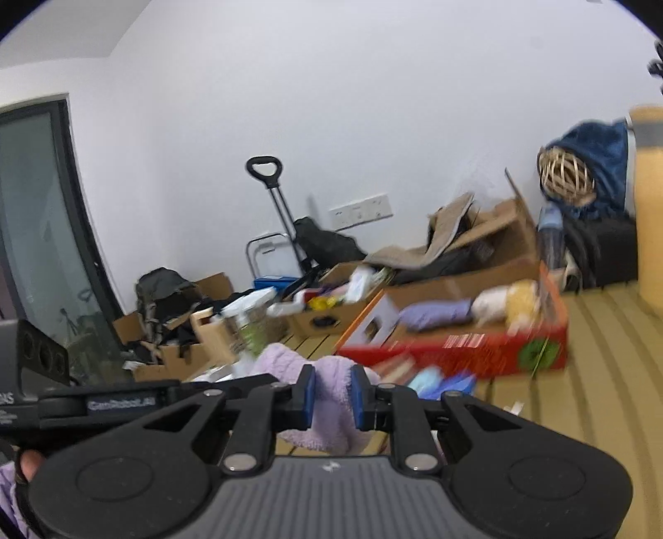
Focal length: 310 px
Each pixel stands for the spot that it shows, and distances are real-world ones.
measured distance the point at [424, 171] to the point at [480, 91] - 0.375 m.
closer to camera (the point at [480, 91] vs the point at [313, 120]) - The point at [480, 91].
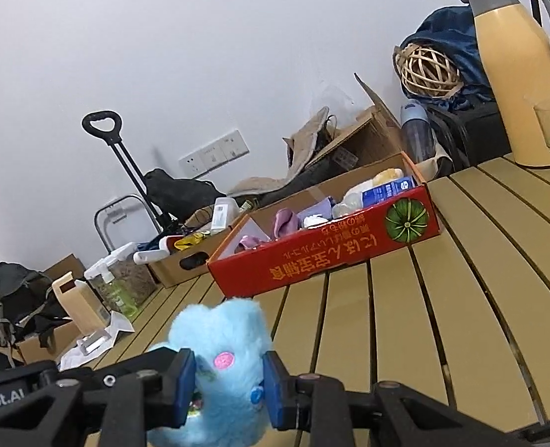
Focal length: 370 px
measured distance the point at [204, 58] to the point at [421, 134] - 0.788 m.
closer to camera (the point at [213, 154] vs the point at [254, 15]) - The point at [254, 15].
